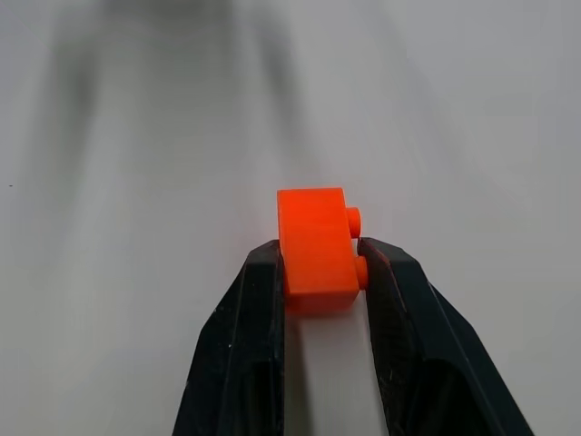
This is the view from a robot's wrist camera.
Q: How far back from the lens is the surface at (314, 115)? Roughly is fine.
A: 0.15 metres
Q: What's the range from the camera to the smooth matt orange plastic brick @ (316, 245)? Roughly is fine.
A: 0.09 metres
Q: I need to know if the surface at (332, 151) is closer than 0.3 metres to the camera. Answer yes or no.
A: yes
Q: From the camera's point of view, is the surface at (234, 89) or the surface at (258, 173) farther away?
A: the surface at (234, 89)
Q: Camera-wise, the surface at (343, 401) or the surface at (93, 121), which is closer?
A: the surface at (343, 401)
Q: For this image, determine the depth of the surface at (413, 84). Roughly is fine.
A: 0.16 metres
